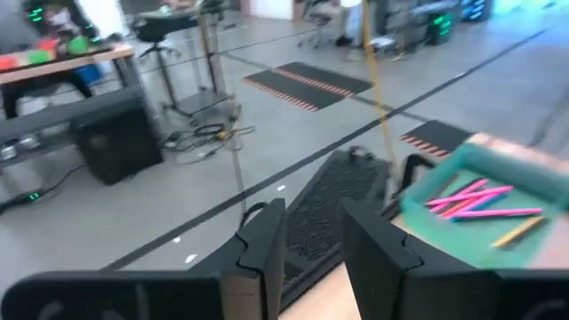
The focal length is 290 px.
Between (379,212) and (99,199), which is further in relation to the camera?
(99,199)

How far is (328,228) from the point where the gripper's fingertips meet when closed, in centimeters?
80.8

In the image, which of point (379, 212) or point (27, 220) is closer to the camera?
point (379, 212)

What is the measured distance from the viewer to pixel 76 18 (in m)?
1.801

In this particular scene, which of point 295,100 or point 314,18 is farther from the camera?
point 314,18

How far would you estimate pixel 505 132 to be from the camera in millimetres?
2329

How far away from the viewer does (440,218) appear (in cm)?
44.6

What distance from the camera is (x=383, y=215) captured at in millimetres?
531

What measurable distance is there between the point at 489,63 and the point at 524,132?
1937mm

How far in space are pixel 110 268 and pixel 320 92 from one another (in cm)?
266.8

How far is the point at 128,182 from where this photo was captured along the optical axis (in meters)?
2.144

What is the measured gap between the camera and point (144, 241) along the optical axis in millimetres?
1644

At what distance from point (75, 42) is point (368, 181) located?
195.7cm

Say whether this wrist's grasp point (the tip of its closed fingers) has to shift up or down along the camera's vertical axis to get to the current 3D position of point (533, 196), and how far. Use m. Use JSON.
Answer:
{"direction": "down", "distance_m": 0.046}

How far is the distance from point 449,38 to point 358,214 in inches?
229.56

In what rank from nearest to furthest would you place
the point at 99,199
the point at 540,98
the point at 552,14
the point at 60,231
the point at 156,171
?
1. the point at 60,231
2. the point at 99,199
3. the point at 156,171
4. the point at 540,98
5. the point at 552,14

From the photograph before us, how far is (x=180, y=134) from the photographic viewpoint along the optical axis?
2.762m

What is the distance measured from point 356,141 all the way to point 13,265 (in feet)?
7.807

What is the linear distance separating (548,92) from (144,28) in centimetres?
386.8

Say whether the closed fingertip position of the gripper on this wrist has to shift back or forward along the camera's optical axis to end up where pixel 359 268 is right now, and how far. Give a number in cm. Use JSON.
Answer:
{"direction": "back", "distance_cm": 2.5}

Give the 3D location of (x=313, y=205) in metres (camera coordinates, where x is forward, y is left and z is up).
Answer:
(0.975, -0.089, -0.146)

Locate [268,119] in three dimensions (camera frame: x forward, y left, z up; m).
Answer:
(2.928, 0.183, 0.437)

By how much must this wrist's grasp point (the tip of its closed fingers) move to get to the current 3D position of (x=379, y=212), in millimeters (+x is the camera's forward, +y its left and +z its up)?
(421, -160, -74)

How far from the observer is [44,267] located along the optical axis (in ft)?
5.019

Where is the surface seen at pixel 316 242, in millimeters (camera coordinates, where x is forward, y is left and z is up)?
(847, -88, -234)

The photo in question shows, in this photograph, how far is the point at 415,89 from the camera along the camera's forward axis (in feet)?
10.653

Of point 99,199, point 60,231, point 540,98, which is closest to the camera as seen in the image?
point 60,231
